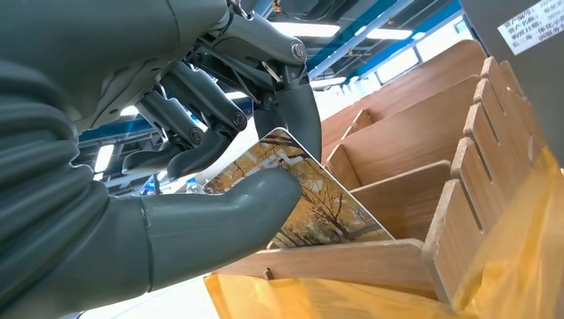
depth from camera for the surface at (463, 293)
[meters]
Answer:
0.080m, roughly.
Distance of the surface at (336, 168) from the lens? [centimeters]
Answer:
About 21.3cm from the camera.
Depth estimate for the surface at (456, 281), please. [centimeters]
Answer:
Estimated at 8.0cm.
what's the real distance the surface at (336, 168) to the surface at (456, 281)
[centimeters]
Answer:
Looks like 13.7cm.
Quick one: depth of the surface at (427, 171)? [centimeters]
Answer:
Somewhere near 10.2cm.
